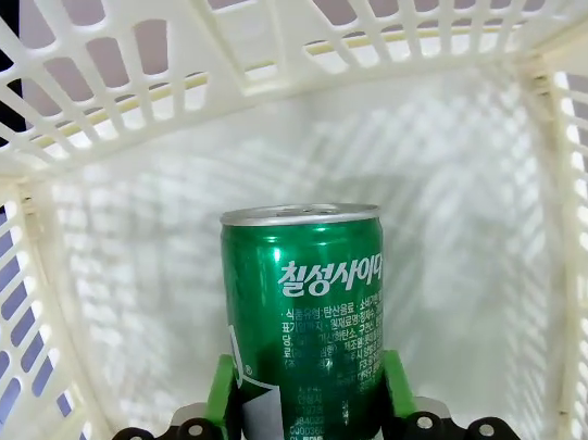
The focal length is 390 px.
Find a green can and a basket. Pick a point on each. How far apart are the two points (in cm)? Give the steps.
Green can: pixel (301, 263), depth ≈ 10.3 cm
Basket: pixel (497, 122), depth ≈ 14.4 cm
Difference in the image plane ≈ 10.0 cm
Depth difference = 14.4 - 10.3 = 4.1 cm
Total distance = sqrt(difference in the image plane^2 + depth difference^2) = sqrt(10.0^2 + 4.1^2) = 10.8 cm
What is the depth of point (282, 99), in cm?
14.3
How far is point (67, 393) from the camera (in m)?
0.148
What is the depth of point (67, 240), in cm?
15.4
